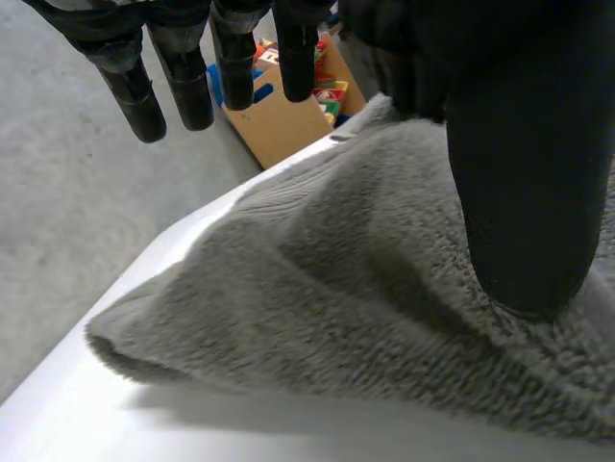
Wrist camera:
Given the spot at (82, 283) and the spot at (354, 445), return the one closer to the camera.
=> The spot at (354, 445).
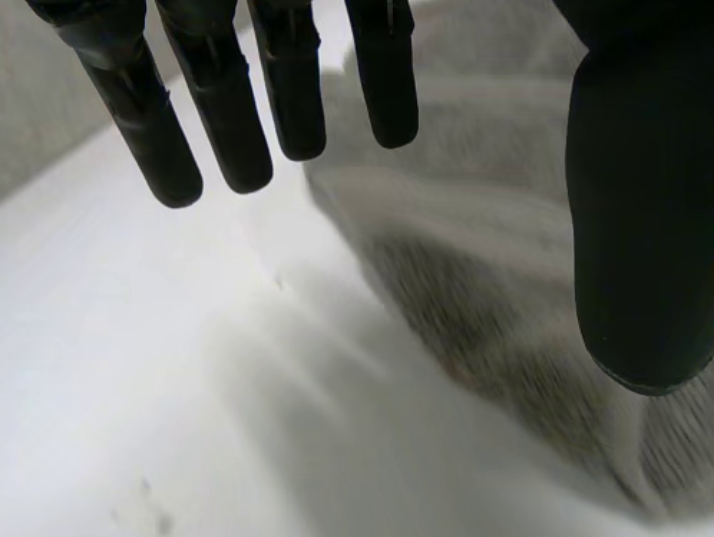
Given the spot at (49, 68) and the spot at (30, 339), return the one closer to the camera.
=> The spot at (30, 339).
